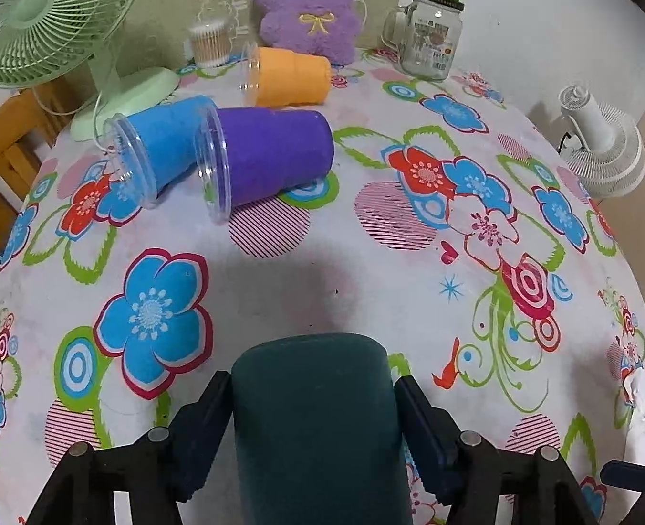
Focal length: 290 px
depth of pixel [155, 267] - 6.7 inches
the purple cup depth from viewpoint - 6.2 inches
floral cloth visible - True
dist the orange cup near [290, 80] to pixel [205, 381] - 9.8 inches
